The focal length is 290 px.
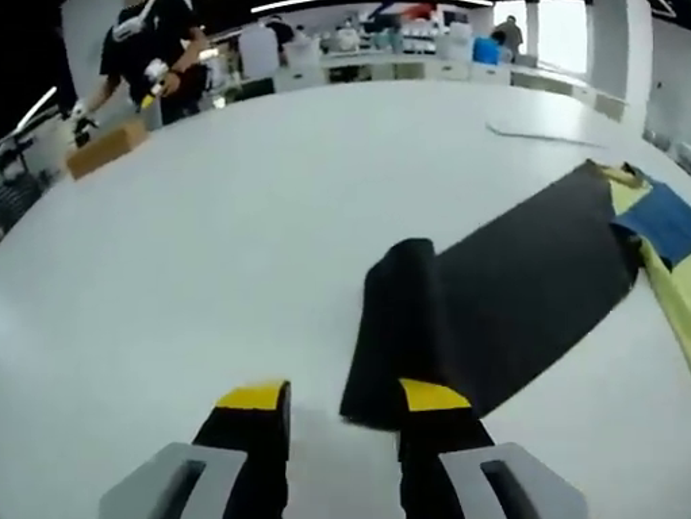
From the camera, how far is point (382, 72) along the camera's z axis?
3841 mm

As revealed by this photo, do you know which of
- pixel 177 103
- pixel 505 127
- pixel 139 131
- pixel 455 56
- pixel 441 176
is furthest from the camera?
pixel 455 56

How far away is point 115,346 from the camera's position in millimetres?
159

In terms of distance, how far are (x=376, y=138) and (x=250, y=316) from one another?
0.313 meters

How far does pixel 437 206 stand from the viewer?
0.796 ft

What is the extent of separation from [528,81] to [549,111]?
285.4 centimetres

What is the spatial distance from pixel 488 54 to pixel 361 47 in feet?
12.654

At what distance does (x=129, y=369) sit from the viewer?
14.5 centimetres

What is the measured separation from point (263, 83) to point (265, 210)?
7.571 feet

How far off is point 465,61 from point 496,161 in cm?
222.8

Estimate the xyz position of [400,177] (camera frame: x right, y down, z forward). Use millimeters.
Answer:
(58, -85, 287)

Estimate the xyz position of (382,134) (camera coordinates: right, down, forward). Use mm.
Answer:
(54, -184, 394)

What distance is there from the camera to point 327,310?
6.78 inches

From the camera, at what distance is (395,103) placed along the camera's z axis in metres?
0.553

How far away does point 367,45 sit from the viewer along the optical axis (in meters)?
4.588

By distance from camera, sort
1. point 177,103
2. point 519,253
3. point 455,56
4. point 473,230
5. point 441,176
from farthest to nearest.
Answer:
1. point 455,56
2. point 177,103
3. point 441,176
4. point 473,230
5. point 519,253

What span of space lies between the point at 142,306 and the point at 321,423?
171mm

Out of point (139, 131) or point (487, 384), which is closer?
point (487, 384)

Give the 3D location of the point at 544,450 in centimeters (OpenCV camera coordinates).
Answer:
(9.6, 9.2, 9.0)

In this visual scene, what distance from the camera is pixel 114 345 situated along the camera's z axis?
0.523 feet

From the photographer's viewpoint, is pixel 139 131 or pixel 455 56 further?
pixel 455 56

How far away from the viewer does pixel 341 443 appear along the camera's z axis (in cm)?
11.3

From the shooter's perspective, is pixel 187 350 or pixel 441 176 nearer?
pixel 187 350
